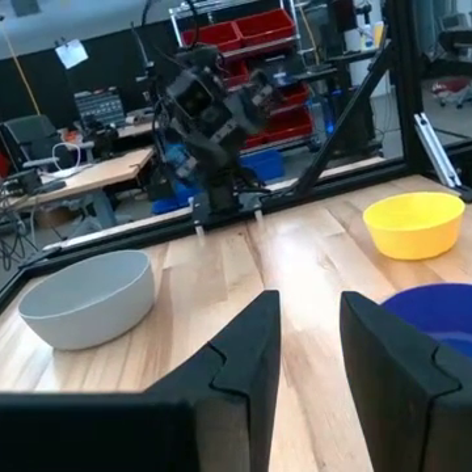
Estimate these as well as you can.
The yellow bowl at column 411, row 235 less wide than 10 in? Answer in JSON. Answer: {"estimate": true}
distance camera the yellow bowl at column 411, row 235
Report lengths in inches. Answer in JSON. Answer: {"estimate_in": 19.0}
